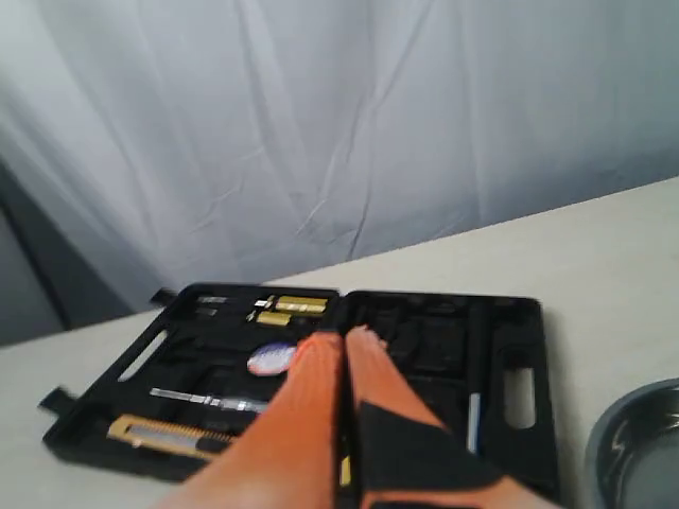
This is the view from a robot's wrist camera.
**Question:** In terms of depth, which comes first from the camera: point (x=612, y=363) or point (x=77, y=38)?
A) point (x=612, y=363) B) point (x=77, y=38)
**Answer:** A)

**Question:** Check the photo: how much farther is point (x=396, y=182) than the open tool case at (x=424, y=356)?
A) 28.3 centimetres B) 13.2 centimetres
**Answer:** A)

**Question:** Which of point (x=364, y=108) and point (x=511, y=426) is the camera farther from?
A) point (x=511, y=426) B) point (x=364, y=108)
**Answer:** B)

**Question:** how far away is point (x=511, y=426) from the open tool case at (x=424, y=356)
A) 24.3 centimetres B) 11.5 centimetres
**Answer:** B)

